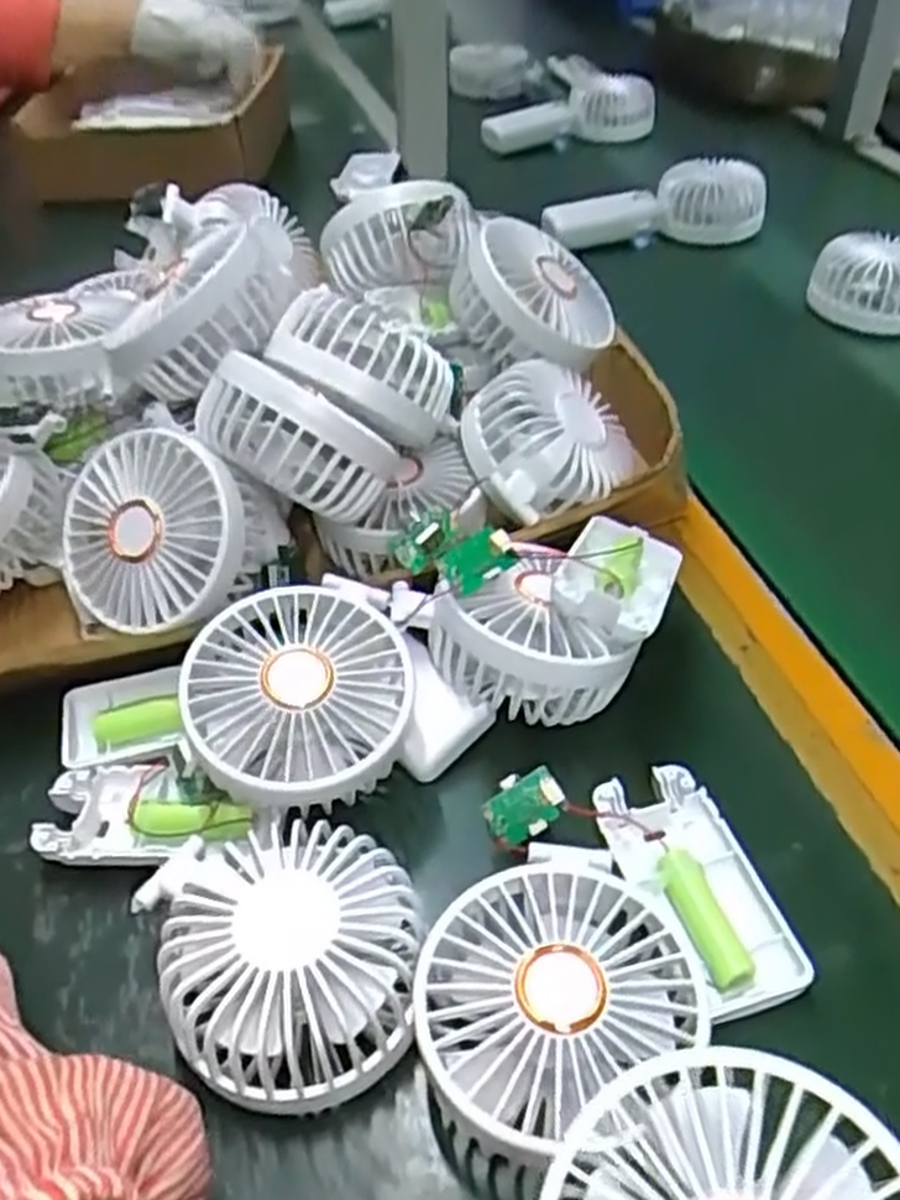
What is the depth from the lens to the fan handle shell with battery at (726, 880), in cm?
34.6
